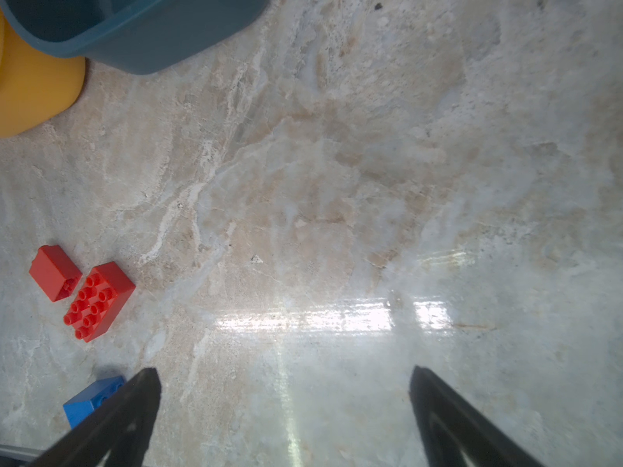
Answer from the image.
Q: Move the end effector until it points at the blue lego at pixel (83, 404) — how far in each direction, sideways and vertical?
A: left: 17.5 centimeters and down: 14.1 centimeters
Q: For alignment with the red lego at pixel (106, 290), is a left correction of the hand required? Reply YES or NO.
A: YES
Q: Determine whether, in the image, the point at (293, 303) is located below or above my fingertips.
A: above
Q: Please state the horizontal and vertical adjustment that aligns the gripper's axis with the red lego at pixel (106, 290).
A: left: 14.5 centimeters and down: 4.9 centimeters
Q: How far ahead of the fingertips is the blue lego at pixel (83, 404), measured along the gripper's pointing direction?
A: 8.1 centimeters
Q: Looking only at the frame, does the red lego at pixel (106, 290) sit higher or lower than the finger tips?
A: higher
